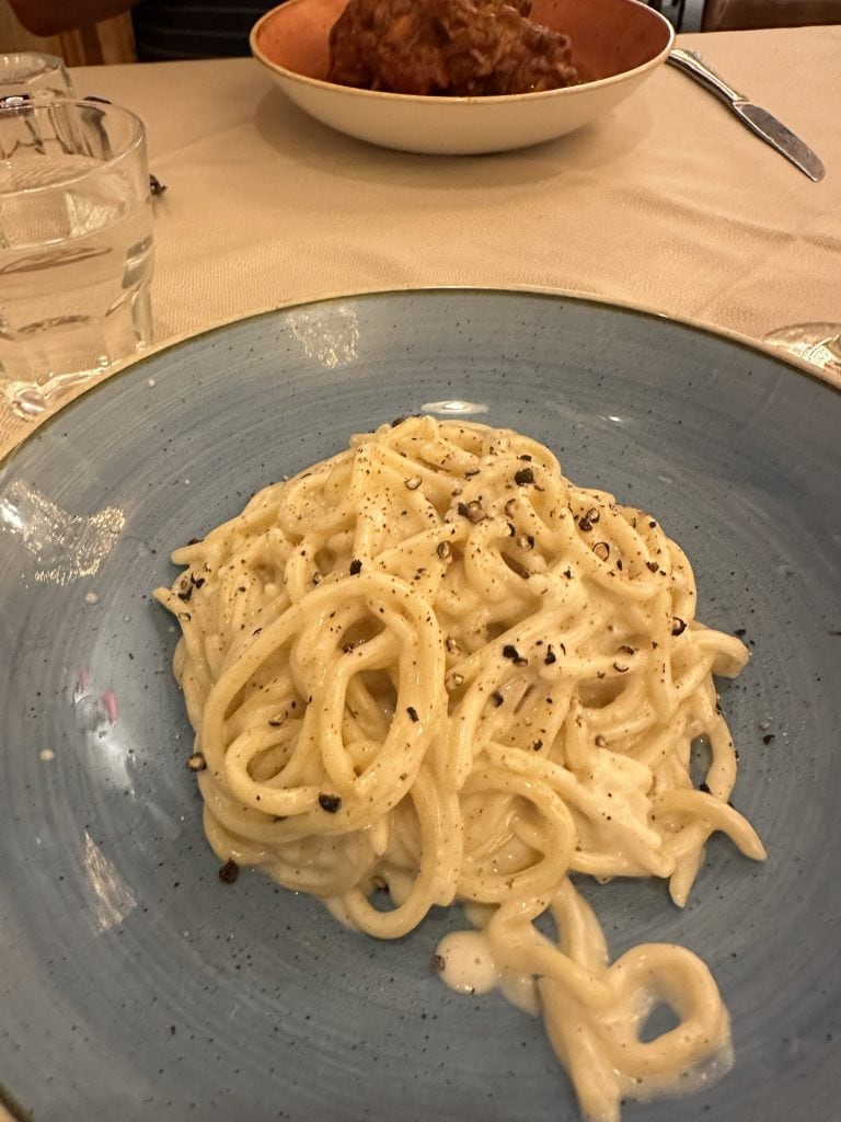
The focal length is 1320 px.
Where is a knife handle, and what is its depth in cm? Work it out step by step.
Location: (703, 75)
Opposite edges: (672, 50), (744, 100)
Size in the image = √((744 - 672)² + (100 - 50)²) = 88 px
Actual size ≈ 5.2 cm
Depth = focal length × actual size / size in the image = 1320 × 5.2 / 88 = 78.0 cm
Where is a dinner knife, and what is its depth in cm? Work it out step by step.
Location: (750, 113)
Opposite edges: (674, 49), (824, 175)
Size in the image = √((824 - 674)² + (175 - 49)²) = 196 px
Actual size ≈ 11.2 cm
Depth = focal length × actual size / size in the image = 1320 × 11.2 / 196 = 75.4 cm
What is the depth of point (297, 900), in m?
0.45
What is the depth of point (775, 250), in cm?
65.9
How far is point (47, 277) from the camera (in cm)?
57.4
